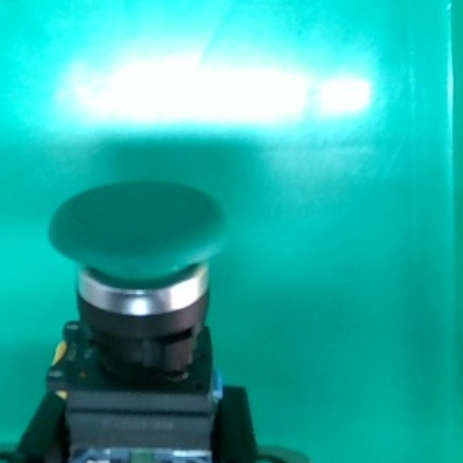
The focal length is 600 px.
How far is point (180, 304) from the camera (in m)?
0.128
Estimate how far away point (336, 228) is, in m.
0.208
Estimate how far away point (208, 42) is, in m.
0.202
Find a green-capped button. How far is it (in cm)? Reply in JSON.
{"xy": [140, 233], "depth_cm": 13.3}
